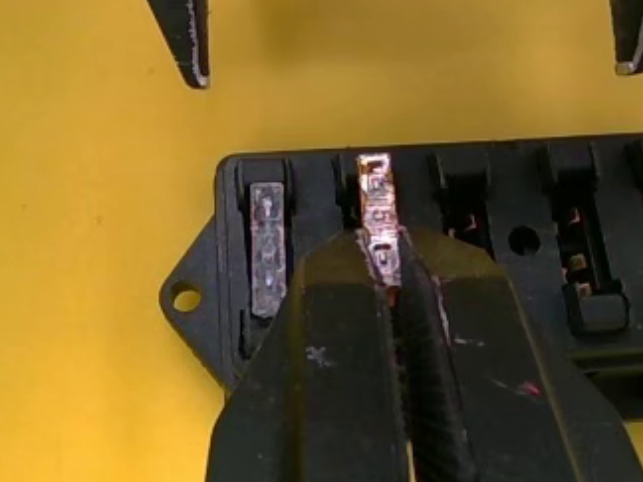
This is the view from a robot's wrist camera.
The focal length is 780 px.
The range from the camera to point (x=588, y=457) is 6 centimeters.
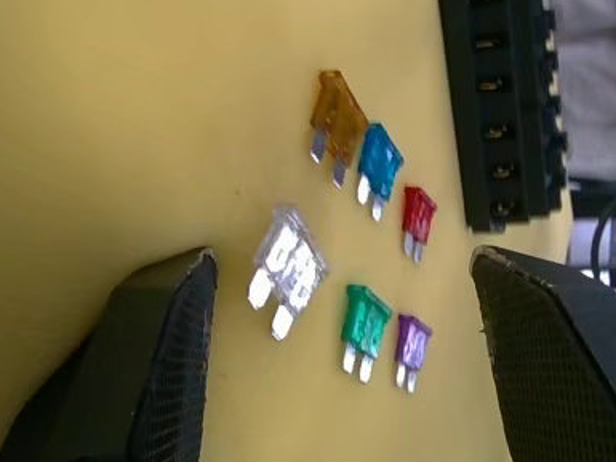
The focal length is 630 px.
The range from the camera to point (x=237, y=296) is 10 centimeters.
